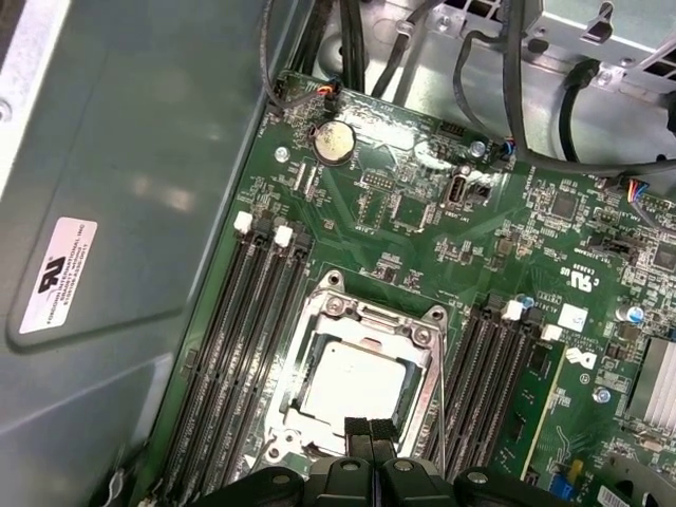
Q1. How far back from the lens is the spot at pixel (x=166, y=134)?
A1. about 134 millimetres

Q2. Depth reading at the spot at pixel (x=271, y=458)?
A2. about 213 millimetres

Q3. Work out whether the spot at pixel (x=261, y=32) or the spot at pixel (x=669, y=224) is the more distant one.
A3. the spot at pixel (x=669, y=224)

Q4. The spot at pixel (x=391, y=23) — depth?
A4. about 235 millimetres

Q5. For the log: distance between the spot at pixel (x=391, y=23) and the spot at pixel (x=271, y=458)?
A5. about 246 millimetres

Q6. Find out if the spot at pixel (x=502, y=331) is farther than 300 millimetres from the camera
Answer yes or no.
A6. no

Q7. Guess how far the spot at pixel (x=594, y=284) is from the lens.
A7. about 213 millimetres

